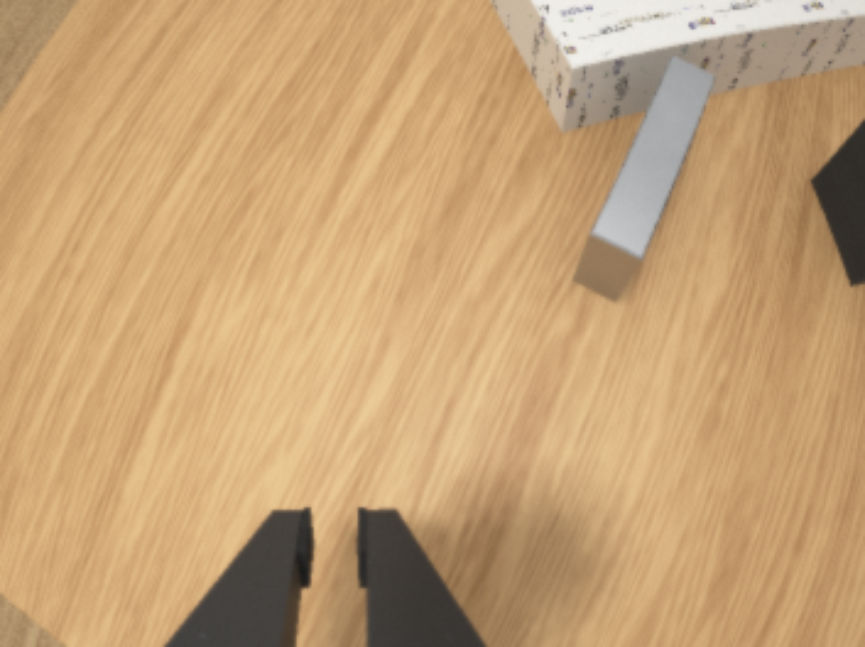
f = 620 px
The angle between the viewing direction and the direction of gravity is 16°.
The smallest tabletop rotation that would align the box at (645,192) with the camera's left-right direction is 61°.
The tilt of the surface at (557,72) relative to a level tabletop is 90°.
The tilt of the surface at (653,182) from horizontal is 0°.
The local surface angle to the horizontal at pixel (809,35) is 90°.
